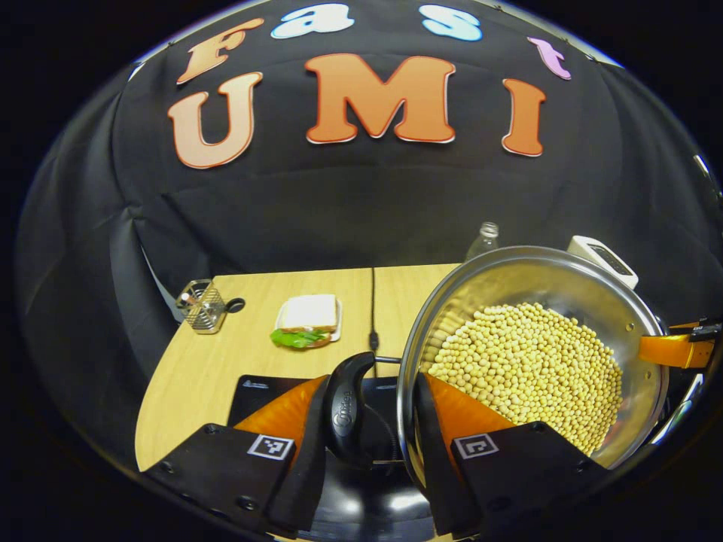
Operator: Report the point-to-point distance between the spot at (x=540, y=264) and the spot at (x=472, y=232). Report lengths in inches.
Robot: 18.2 in
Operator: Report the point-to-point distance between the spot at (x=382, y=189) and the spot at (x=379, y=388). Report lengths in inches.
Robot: 19.5 in
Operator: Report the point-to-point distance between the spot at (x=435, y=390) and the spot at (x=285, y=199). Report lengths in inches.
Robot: 23.3 in
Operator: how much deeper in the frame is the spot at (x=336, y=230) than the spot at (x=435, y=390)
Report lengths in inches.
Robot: 20.6 in
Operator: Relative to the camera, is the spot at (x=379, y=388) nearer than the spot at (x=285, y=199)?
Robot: Yes
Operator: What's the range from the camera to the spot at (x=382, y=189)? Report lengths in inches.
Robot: 22.0 in
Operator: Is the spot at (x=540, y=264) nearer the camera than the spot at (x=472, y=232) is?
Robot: Yes
